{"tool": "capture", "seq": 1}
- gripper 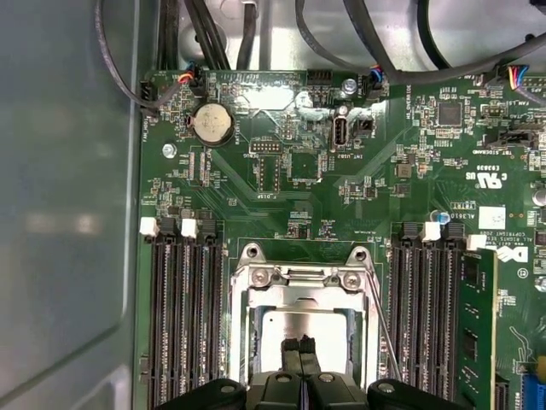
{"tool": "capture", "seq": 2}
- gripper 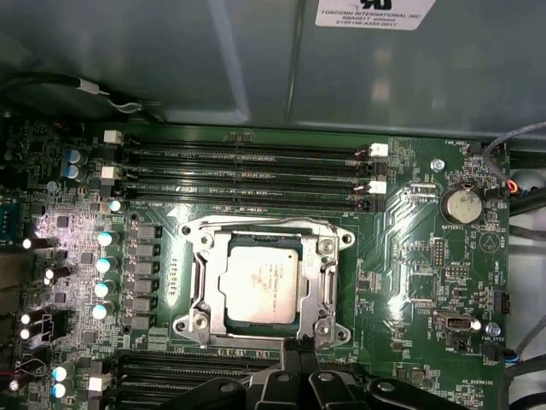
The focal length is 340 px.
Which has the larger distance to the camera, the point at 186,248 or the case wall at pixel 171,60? The point at 186,248 is farther.
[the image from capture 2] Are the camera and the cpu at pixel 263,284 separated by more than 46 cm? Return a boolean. false
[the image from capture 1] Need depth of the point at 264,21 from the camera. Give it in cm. I'd estimate 19.4 cm.
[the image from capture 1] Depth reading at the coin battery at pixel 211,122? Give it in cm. Estimated at 17.4 cm.
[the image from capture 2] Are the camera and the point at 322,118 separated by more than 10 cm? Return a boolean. true
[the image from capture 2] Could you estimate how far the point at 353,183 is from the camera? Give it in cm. Somewhere near 19.6 cm.
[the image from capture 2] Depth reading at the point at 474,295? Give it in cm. 19.6 cm, roughly.
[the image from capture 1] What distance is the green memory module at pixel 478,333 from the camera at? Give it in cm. It's about 14.9 cm away.
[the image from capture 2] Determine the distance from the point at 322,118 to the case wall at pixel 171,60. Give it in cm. Approximately 8.6 cm.
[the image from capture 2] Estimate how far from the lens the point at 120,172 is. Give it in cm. That's 19.1 cm.
